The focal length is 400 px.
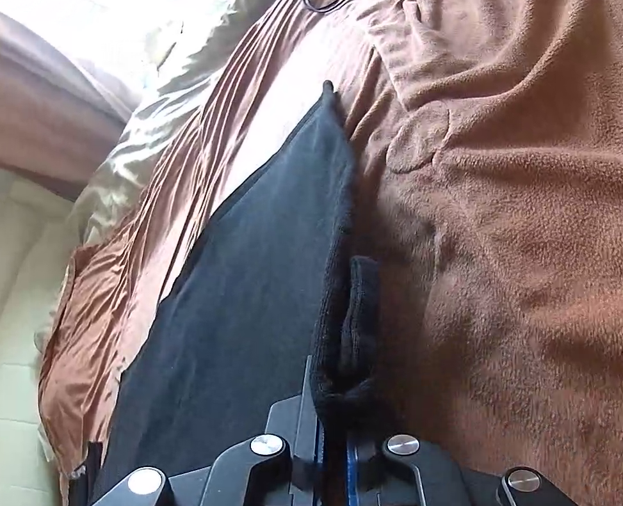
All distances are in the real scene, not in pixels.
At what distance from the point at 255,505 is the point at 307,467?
0.048 ft

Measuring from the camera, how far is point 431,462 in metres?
0.071

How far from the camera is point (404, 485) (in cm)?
7.0

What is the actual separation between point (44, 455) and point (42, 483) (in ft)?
0.309

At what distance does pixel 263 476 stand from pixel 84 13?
221.3cm

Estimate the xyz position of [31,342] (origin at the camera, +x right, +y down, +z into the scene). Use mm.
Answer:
(-1009, 303, 1203)

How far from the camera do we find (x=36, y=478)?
2.812ft

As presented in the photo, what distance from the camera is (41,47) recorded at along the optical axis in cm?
125.9

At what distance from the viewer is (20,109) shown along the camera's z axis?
1.382 meters

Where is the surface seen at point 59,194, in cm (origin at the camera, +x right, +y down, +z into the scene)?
(-121.9, -29.8, 171.4)

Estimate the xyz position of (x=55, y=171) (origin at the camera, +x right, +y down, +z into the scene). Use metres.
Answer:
(-1.162, -0.381, 1.581)

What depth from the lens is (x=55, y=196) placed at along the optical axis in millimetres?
1744

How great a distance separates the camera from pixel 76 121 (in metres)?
1.496

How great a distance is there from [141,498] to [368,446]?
49 millimetres

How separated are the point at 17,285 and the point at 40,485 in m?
0.852

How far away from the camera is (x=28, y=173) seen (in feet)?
5.124

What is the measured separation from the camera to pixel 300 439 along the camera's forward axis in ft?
0.274
